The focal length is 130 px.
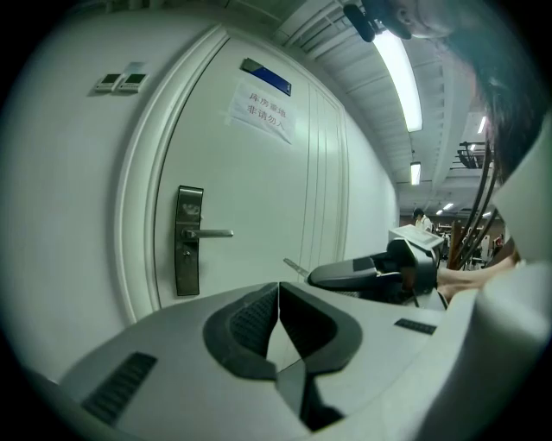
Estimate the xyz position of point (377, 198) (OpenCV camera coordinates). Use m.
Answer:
(1.301, -0.279, 1.419)

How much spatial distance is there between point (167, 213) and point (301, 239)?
53.3 cm

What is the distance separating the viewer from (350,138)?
934 millimetres

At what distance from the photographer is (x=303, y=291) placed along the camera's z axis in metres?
0.088

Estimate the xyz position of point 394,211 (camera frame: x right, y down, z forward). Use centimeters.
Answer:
(301.4, -22.0, 263.9)

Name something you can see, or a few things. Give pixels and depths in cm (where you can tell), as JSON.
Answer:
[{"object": "paper sign", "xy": [263, 113], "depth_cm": 45.2}, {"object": "lock plate", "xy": [187, 240]}, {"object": "key", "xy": [296, 267]}]

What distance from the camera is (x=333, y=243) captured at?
2.586ft

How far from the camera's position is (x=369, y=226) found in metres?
1.218

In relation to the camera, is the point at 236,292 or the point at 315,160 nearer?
the point at 236,292

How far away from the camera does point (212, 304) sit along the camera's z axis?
6.6 cm

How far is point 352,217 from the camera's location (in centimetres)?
90.7

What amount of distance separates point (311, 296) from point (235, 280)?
0.418 meters

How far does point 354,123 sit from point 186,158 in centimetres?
155.2

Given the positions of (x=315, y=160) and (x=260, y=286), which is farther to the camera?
(x=315, y=160)

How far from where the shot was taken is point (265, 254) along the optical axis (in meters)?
0.497

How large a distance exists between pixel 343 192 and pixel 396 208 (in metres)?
3.643

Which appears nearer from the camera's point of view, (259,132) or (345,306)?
(345,306)

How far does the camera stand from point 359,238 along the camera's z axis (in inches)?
41.08
